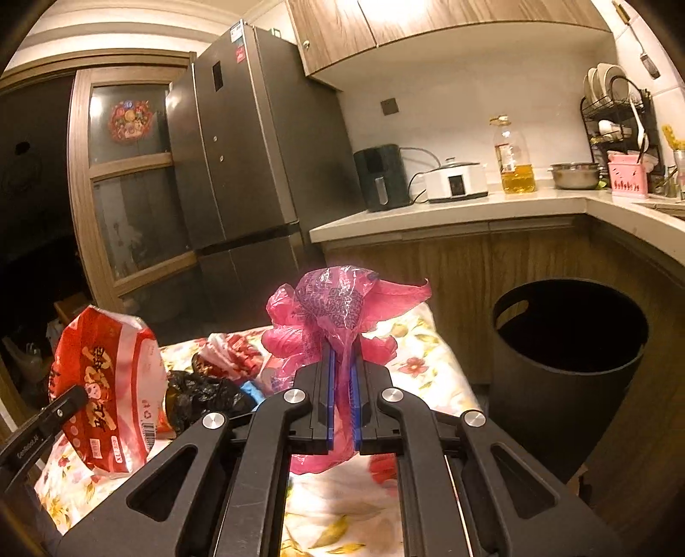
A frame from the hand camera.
**Estimate how far the surface at (502, 282) lies from the surface at (282, 268) in the physical scene.**
roughly 79.2 cm

**How far does the surface at (282, 268) lie from the point of view of this shot?**
roughly 99.4 cm

**From this vantage point, how far off is the surface at (264, 254)?**
roughly 101.4 cm

**Please report the distance between the lens and the surface at (196, 347).**
roughly 55.6 cm

**For the surface at (526, 331) and the surface at (307, 185), whose distance to the camera is larger?**
the surface at (307, 185)

**Can you measure the surface at (196, 347) to the surface at (264, 254)?**
roughly 53.0 cm

